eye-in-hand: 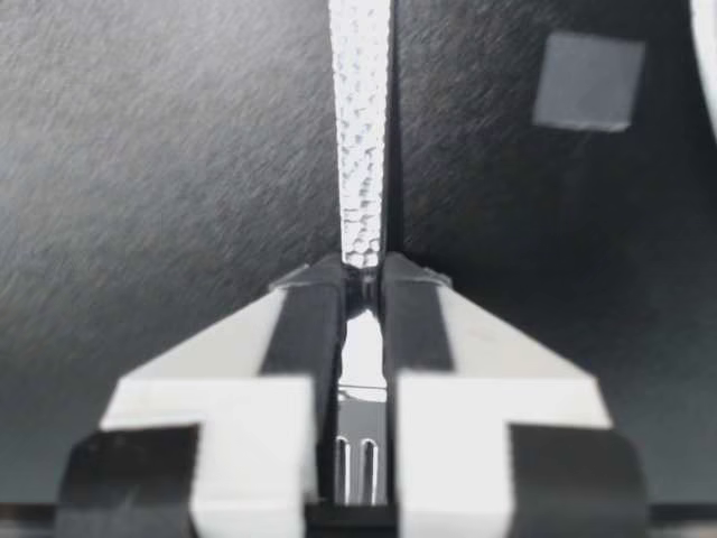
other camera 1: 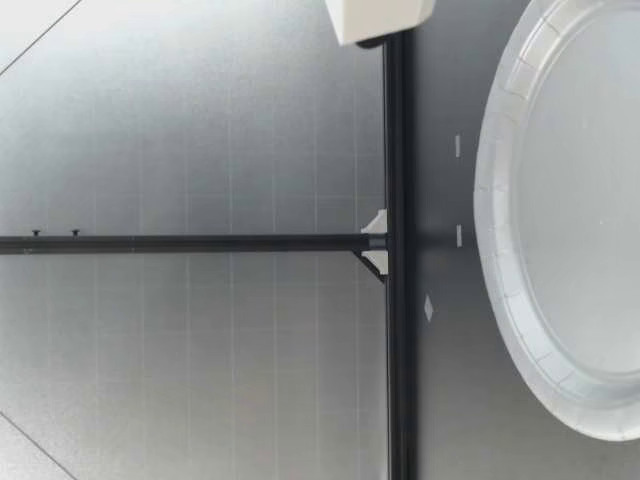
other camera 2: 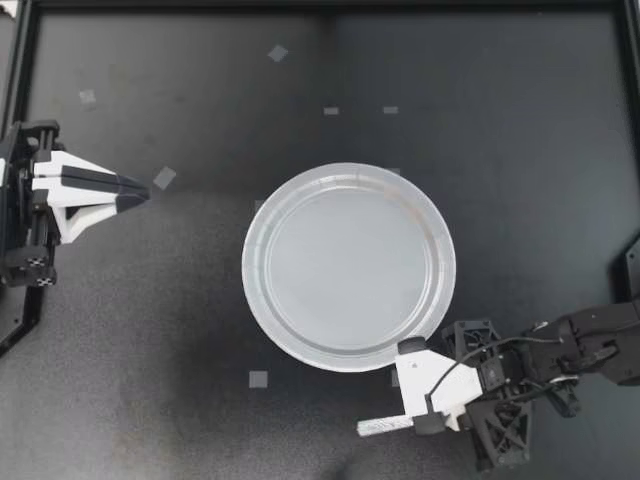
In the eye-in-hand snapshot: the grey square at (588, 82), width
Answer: 0.7 inches.
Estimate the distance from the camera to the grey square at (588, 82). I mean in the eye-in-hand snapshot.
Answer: 5.1 inches.
